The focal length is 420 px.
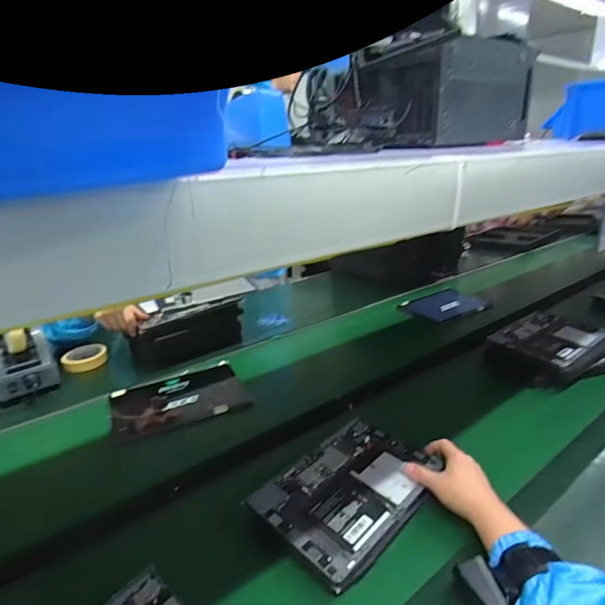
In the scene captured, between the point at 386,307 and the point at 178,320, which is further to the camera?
the point at 386,307

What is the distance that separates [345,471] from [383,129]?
22.86 inches

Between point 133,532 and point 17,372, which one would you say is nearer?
point 133,532

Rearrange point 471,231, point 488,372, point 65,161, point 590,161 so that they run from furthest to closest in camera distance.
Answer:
point 471,231
point 590,161
point 488,372
point 65,161

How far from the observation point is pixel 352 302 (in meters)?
1.546

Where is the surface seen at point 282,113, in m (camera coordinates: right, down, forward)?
(-0.034, -0.312, 0.693)

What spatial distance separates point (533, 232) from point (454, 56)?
4.015ft

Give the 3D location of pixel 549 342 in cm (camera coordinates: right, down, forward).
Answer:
(53.4, 8.7, 91.0)

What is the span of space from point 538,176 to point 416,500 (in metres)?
1.137

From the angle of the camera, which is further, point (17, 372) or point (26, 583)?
point (17, 372)

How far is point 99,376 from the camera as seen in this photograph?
100.9 centimetres

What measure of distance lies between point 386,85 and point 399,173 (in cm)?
56.3

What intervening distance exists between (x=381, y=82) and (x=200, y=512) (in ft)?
2.741

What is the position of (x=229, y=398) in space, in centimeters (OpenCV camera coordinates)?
(-14.3, 18.8, 82.4)

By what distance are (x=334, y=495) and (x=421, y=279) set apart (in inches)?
38.90

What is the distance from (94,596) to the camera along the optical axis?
2.198ft

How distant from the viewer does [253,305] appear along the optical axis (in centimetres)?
190.8

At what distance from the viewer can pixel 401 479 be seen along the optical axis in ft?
1.993

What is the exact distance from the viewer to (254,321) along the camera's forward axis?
1.193m

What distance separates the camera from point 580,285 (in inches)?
48.37

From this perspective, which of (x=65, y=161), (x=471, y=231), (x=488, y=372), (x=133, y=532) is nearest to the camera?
(x=65, y=161)

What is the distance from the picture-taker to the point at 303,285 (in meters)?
1.784

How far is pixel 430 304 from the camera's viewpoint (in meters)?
1.287
